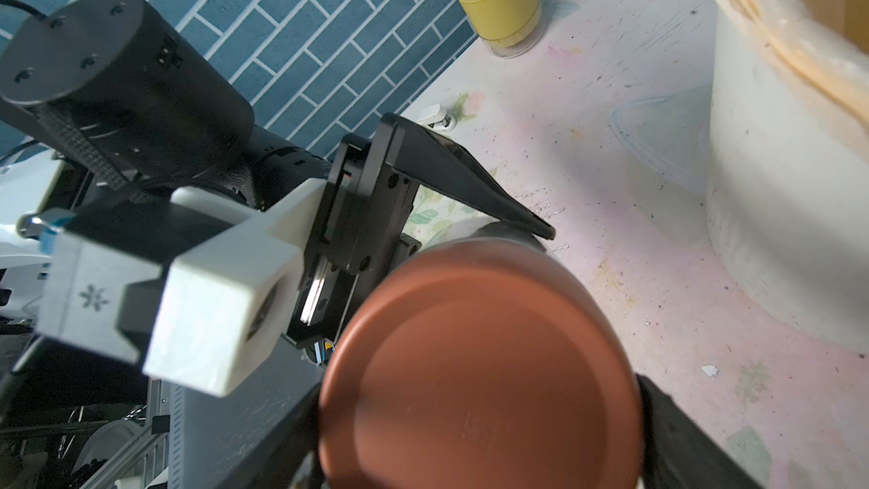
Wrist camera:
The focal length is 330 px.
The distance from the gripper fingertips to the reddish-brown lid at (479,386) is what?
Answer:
22 mm
